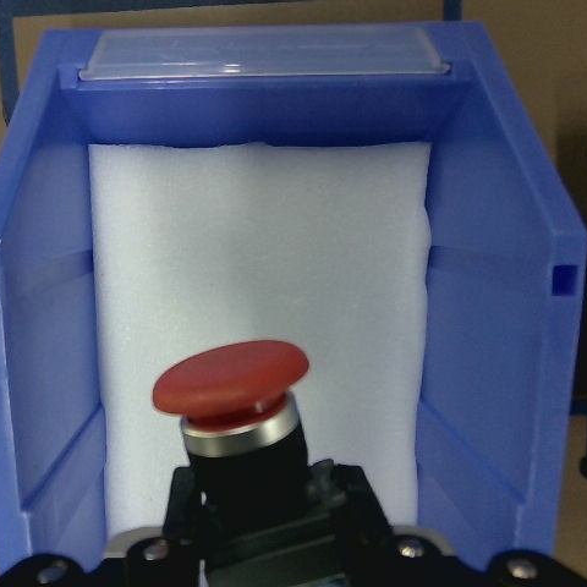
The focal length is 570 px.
(1) Would you say the red button or the blue bin is farther from the camera?
Solution: blue bin
(2) Before I go further, how long is the red button? In millimeters, please. Roughly is fine. Number only.
Solution: 45
(3) What's the 3D distance the red button at pixel column 232, row 384 to the blue bin at pixel column 510, row 239? In millimeters, please. Roughly is fine. Number only.
Solution: 132
